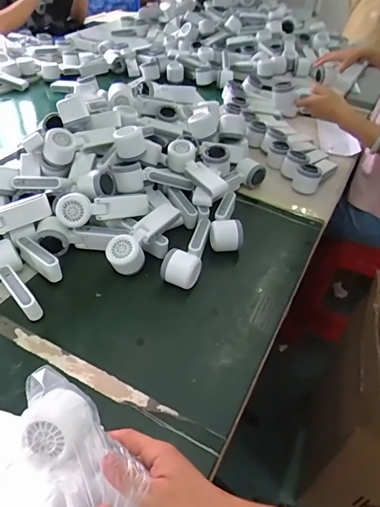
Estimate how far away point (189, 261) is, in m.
0.690
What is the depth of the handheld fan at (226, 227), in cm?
78.3
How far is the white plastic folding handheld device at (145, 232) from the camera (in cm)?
70.7
